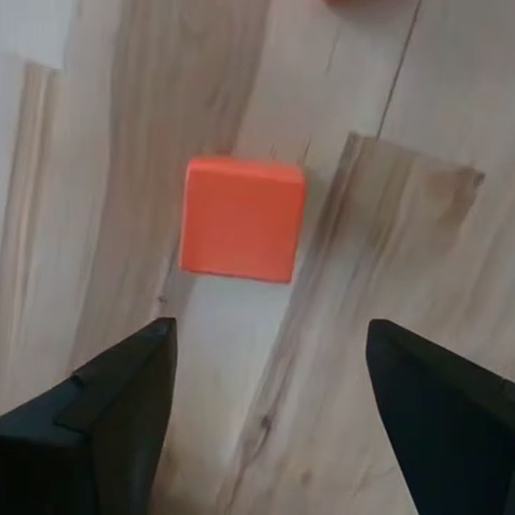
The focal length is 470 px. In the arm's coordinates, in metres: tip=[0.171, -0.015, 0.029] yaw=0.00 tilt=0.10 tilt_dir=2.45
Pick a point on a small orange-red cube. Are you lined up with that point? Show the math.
Small orange-red cube: at (241, 216)
Spot straight below the gripper: (279, 280)
Offset right in the image ≈ -0.010 m
Offset up in the image ≈ 0.027 m
Image right, in the arm's axes = (cos(yaw), sin(yaw)) = (cos(0.00), sin(0.00)) = (1.000, 0.000)
Image up, in the arm's axes = (-sin(yaw), cos(yaw)) = (0.000, 1.000)
Move = offset right * image right + offset up * image up = -0.010 * (1.000, 0.000) + 0.027 * (0.000, 1.000) = (-0.010, 0.027) m
Target = tip + move = (0.171, -0.015) + (-0.010, 0.027) = (0.161, 0.012) m
Distance to move = sqrt((-0.010)^2 + 0.027^2) = 0.029 m
Lined up (within 0.02 m)? 0.029 >= 0.02, so no
